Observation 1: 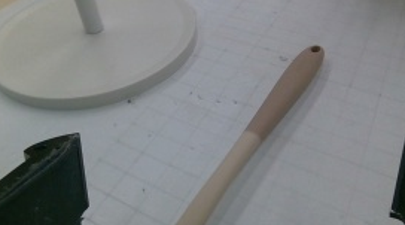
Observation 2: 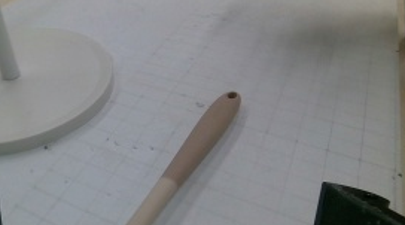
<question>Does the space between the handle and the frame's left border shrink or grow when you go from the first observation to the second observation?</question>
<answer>Shrink.</answer>
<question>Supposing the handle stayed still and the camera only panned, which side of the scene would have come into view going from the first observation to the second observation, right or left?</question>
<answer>Right.</answer>
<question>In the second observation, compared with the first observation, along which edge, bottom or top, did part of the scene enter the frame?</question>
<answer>Top.</answer>
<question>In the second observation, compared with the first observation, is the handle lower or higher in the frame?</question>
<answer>Lower.</answer>
